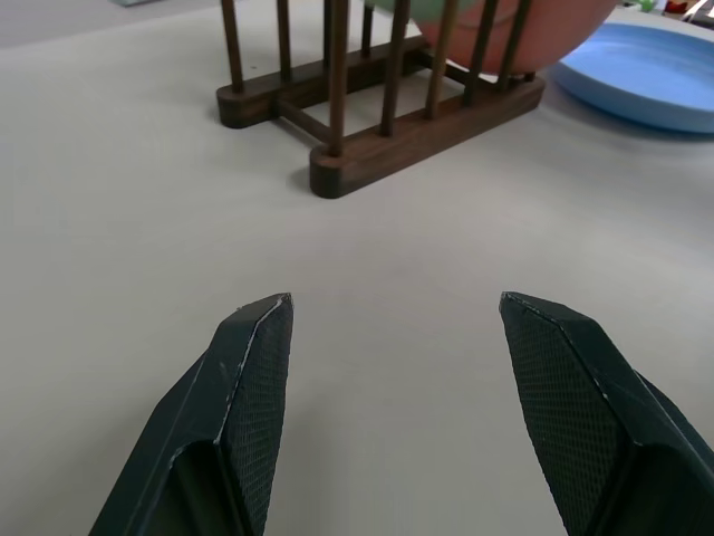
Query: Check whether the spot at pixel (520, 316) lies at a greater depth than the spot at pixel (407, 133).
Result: no
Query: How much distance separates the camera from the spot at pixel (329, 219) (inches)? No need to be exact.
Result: 9 inches
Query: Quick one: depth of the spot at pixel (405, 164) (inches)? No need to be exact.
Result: 10 inches
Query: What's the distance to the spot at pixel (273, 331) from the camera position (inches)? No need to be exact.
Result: 3 inches
